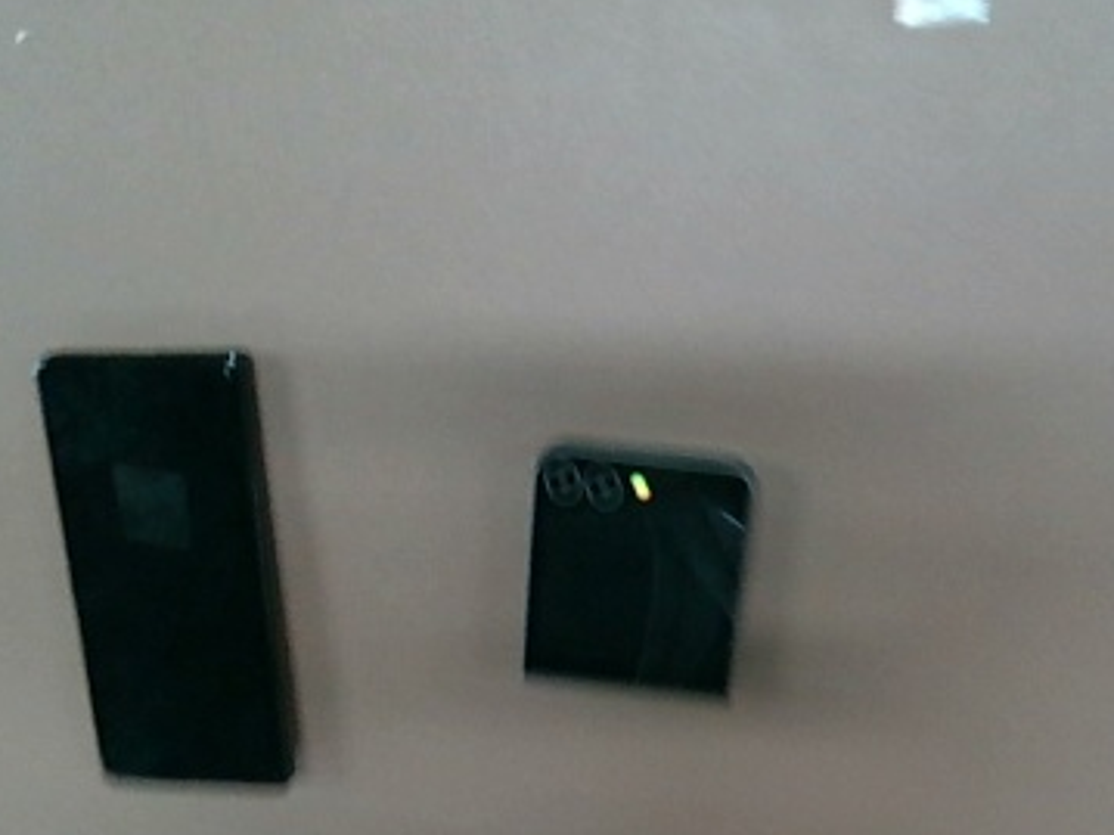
1. Not the length, the width: how wide is the phones in centimetres? Just the number.
6.9
2. What distance is the phones from the camera at in centimetres? Just the number.
39.5
